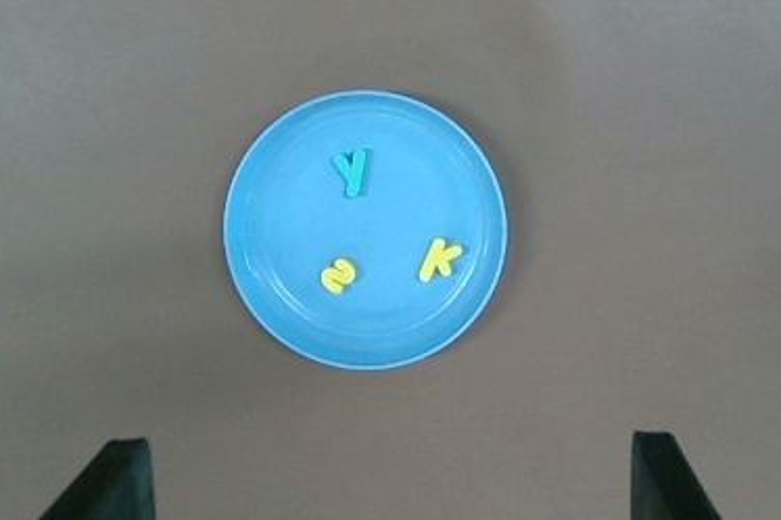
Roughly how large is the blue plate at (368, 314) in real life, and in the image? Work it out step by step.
Actual size ≈ 19.7 cm
Opposite edges: (240, 293), (490, 168)
Size in pixels = sqrt((490 - 240)^2 + (293 - 168)^2) = 280 px
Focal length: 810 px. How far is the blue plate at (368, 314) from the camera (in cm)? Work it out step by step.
Distance = focal length * actual size / size in pixels = 810 * 19.7 / 280 = 57.0 cm
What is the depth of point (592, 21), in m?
0.577
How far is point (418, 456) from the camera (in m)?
0.605
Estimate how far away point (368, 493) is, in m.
0.608
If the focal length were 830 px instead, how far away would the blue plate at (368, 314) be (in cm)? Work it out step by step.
Distance = focal length * actual size / size in pixels = 830 * 19.7 / 280 = 58.4 cm
